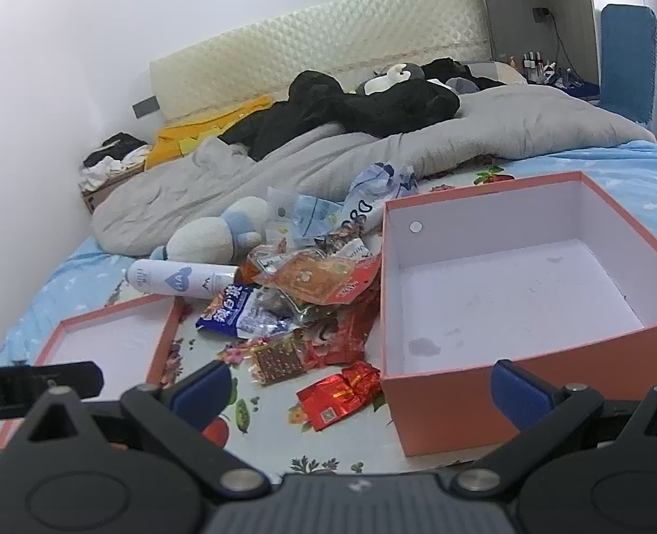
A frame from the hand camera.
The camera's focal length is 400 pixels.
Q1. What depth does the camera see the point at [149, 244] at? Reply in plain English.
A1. The camera is separated from the point at [149, 244] by 91.1 cm.

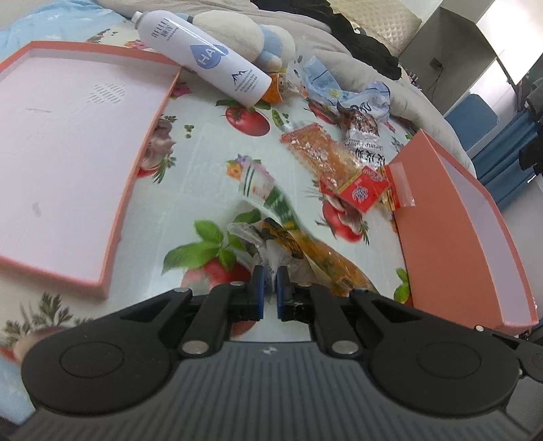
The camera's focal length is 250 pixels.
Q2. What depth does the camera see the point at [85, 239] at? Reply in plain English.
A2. The camera is separated from the point at [85, 239] by 16.2 cm.

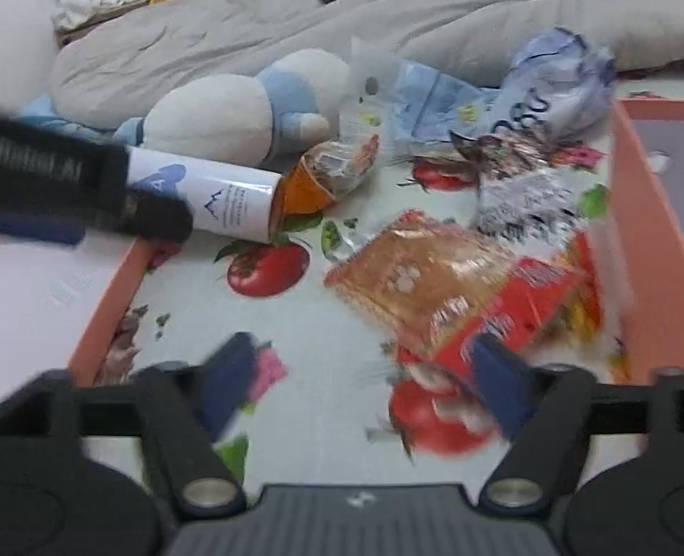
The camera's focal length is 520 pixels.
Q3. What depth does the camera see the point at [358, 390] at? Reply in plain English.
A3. The camera is separated from the point at [358, 390] by 31.3 cm.

